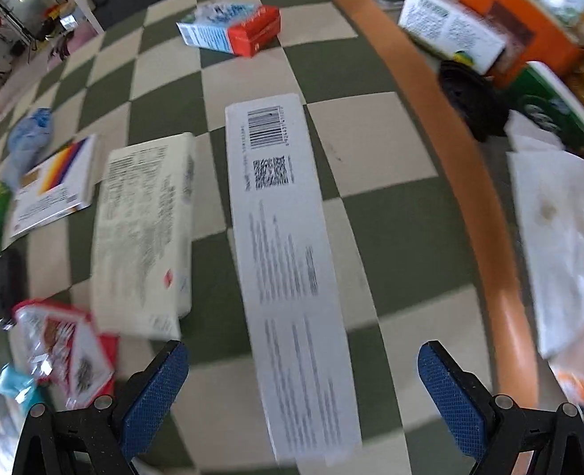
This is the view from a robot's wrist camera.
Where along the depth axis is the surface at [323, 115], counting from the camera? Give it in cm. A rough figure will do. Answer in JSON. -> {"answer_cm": 20}
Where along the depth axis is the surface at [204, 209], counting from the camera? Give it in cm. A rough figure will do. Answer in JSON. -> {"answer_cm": 19}
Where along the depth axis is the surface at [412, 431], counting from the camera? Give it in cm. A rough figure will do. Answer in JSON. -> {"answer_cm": 15}
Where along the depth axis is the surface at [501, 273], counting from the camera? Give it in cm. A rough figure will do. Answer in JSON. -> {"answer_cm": 17}
